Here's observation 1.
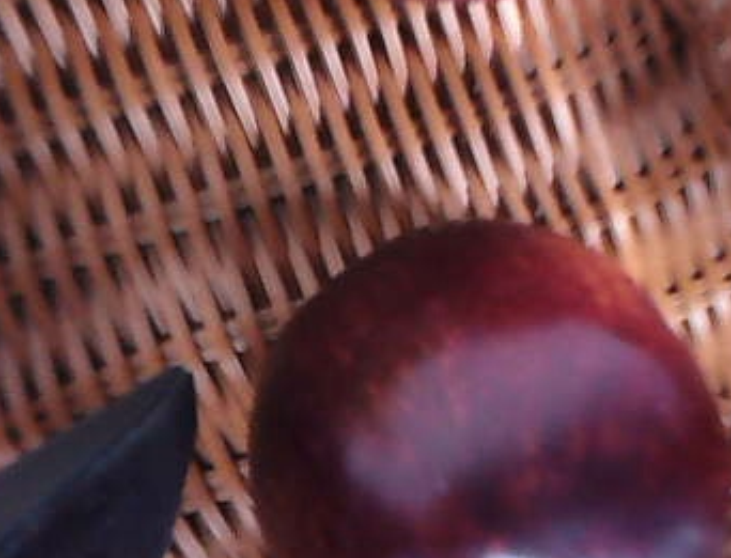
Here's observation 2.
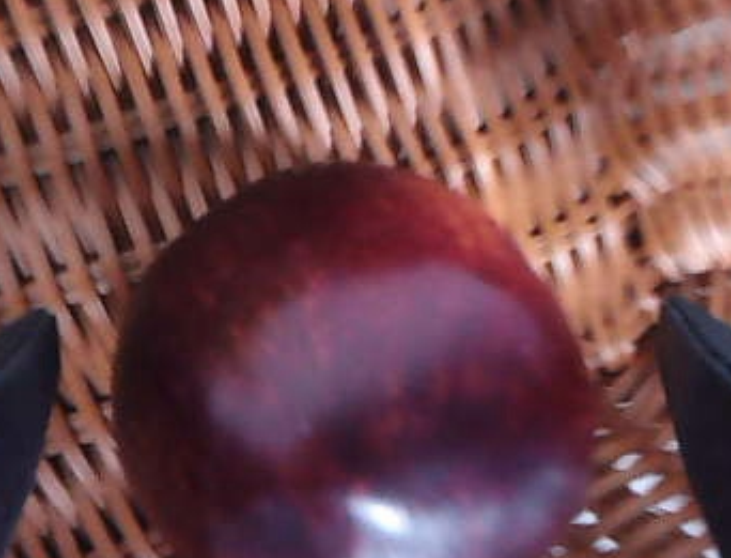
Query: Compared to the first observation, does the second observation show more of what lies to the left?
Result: no
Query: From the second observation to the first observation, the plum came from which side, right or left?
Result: left
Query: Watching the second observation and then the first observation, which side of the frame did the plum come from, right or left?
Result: left
